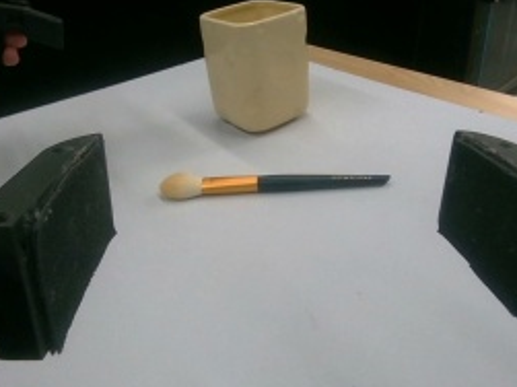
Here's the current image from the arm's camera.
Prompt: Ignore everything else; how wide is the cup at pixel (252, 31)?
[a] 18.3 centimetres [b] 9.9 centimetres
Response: [b]

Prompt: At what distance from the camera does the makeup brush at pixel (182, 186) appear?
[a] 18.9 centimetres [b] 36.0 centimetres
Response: [b]

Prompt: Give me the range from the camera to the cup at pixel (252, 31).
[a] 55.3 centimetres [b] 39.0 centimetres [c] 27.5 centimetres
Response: [b]

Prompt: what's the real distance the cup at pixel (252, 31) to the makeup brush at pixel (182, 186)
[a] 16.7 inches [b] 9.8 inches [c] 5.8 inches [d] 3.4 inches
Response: [c]

